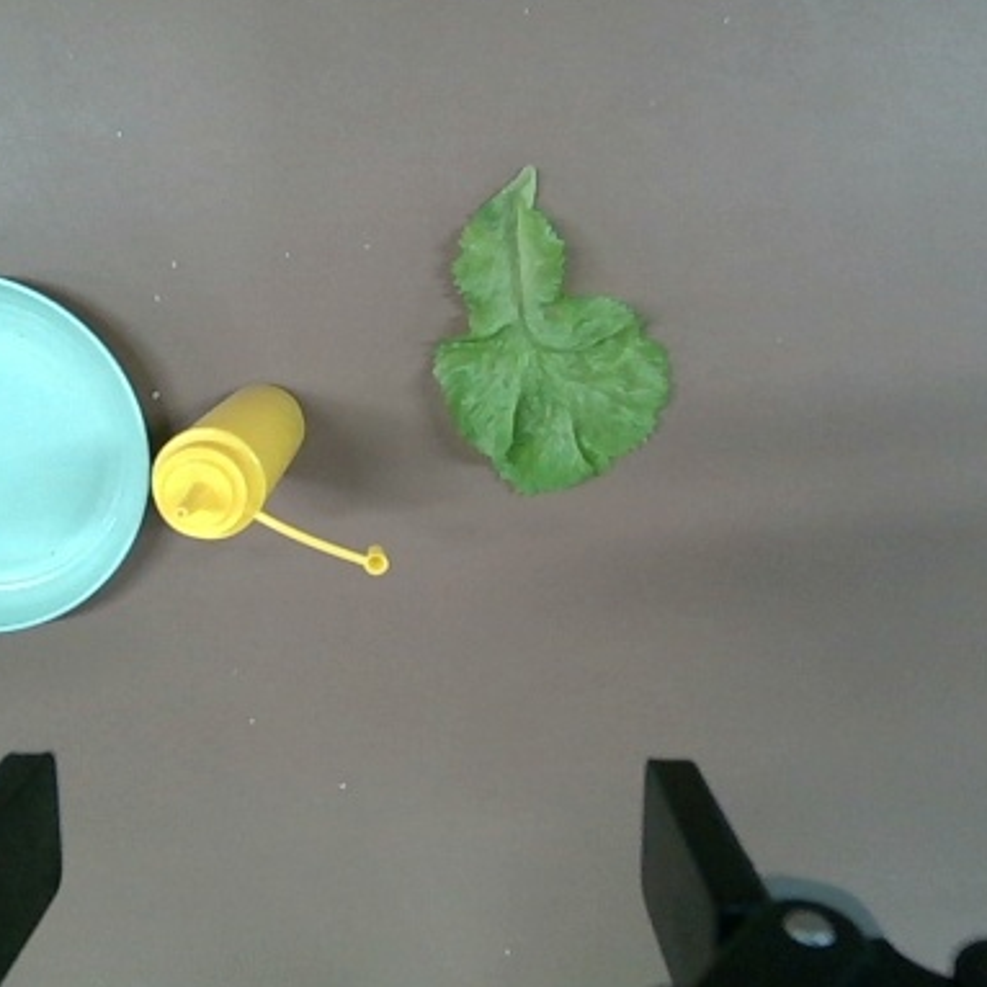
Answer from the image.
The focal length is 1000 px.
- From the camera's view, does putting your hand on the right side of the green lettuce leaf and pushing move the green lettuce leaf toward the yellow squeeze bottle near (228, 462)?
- yes
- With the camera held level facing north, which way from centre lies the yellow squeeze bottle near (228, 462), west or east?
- west
